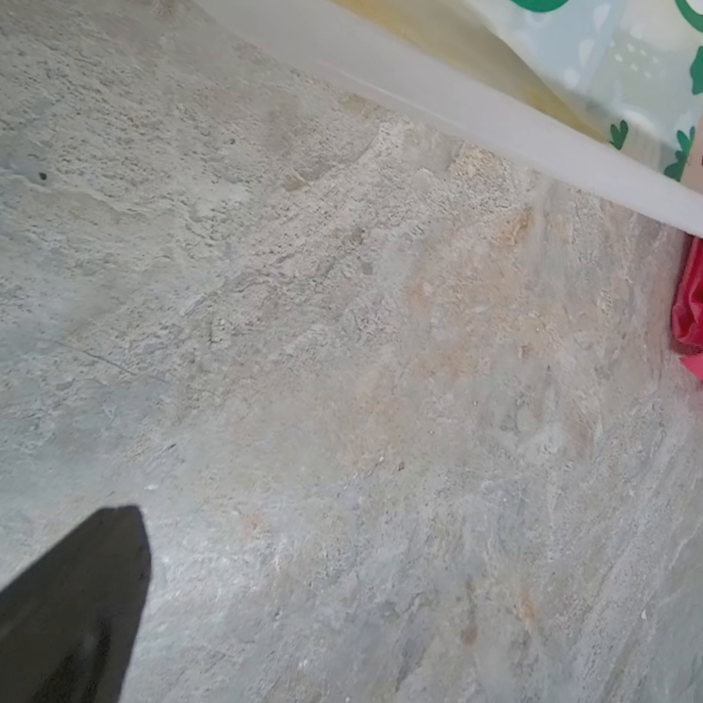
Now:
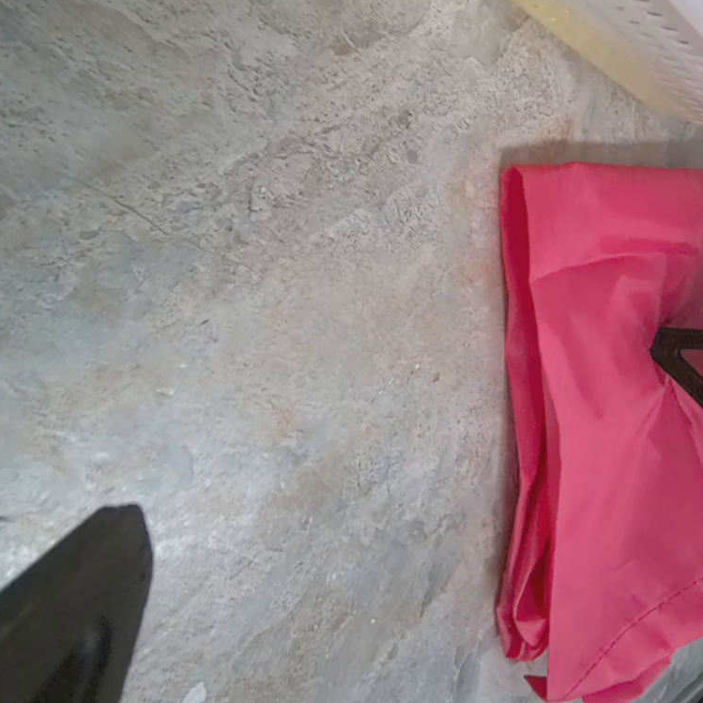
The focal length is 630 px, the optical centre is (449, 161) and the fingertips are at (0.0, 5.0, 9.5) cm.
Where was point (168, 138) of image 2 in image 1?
[132, 292]
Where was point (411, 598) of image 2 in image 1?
[385, 674]
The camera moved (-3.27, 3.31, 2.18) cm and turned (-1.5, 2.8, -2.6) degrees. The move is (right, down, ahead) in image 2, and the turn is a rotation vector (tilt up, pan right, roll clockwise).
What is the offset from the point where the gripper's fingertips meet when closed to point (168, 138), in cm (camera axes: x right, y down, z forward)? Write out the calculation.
Match in image 1: (132, 292)
Lens distortion: small, but non-square pixels can throw off triangulation
Estimated depth ≈ 16.3 cm
Right of the camera = (x - centre x) × depth / focal length = (168 - 449) × 16.3 / 630 = -7.3 cm
Down from the camera = (y - centre y) × depth / focal length = (138 - 161) × 16.3 / 630 = -0.6 cm
From the fingertips = (right, down, depth) - fingertips = (-7.3, -0.6, 16.3) - (0.0, 5.0, 9.5) = (-7.3, -5.6, 6.8) cm
Is that point where the fingertips would close? no
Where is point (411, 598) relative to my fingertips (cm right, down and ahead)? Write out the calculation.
Match in image 1: (385, 674)
Lens distortion: small
Corrected for the turn = (385, 674) rotated by (1.5, -2.8, 2.6) degrees = (333, 647)
Disparity in x = 333 - 411 = -78 px
Pixels from centre = 333 - 449 = -116 px
Depth = (focal length × move right - pixels from centre × move ahead) / disparity = (630 × (-3.27) - (-116) × 2.18) / (-78) = (-2060.1 - (-252.88)) / (-78) = -1807.22 / (-78) = 23.2 cm
Right of the camera ≈ -1.4 cm
Down from the camera ≈ 15.0 cm
From the fingertips = (right, down, depth) - fingertips = (-1.4, 15.0, 23.2) - (0.0, 5.0, 9.5) = (-1.4, 10.0, 13.7) cm
Is that point where the fingertips would close? no
